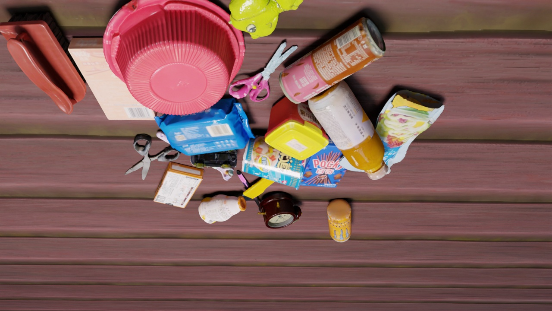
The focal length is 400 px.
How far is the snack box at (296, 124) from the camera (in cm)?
65.7
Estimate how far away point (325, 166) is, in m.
0.785
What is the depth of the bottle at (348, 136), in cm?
64.0
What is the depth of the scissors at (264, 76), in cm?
60.6
